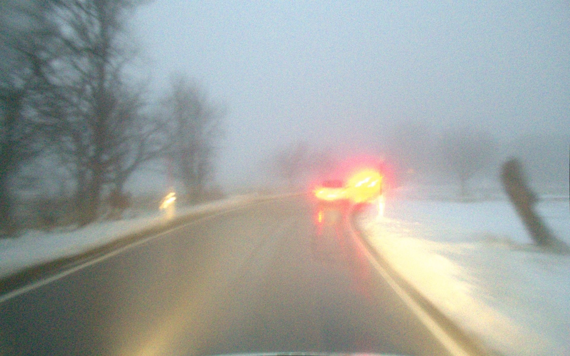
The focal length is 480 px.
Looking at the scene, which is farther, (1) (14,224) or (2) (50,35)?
(1) (14,224)

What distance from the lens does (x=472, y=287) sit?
20.5 ft

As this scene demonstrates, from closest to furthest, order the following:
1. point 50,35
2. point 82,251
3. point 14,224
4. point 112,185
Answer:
point 50,35
point 82,251
point 14,224
point 112,185

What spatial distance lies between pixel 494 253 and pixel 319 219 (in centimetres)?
1781

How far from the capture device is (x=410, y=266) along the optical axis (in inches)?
329

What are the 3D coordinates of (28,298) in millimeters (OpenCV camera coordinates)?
(-3171, 1431, 5822)

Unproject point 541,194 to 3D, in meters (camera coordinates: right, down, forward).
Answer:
(5.34, 0.39, 10.14)

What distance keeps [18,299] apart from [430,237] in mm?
8454

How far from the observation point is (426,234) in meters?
11.9

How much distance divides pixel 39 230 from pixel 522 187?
14115mm

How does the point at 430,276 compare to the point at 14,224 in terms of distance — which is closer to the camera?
the point at 430,276

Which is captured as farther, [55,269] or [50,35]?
[50,35]

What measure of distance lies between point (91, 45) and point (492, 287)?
31.7 feet

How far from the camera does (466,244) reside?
999cm

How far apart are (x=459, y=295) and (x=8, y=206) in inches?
593

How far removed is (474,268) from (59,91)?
890cm

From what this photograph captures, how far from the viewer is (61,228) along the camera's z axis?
15561mm

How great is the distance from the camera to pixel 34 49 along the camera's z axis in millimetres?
10036

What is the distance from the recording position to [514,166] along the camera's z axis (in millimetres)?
10155

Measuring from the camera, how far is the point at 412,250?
9.20 m

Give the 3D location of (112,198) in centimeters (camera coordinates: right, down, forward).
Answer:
(-658, 82, 1786)

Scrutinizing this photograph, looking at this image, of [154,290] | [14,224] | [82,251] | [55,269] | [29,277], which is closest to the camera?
[154,290]

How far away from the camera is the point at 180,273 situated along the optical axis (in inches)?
291
